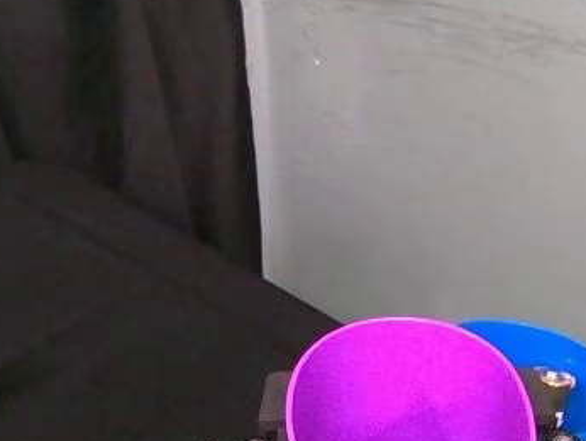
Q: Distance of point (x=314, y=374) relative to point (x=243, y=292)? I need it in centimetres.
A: 40 cm
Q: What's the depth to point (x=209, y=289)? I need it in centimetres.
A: 56 cm
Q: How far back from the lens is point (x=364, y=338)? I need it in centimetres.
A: 16 cm
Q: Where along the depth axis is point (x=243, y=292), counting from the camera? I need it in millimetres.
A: 554 mm
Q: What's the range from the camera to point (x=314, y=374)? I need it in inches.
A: 6 in
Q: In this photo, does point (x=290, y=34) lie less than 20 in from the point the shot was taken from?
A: No
